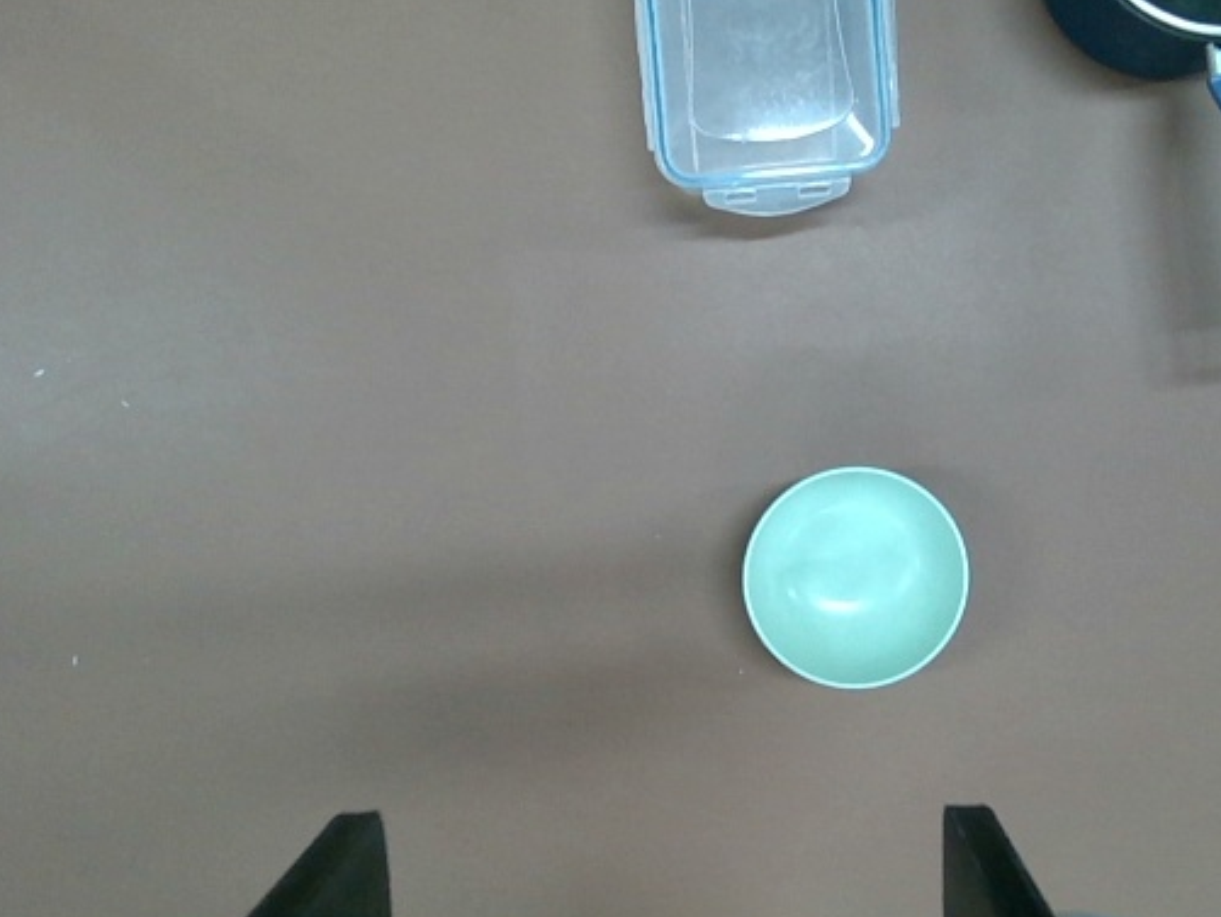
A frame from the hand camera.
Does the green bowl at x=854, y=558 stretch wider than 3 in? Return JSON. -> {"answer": true}
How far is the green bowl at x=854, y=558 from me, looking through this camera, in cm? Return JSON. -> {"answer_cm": 60.6}
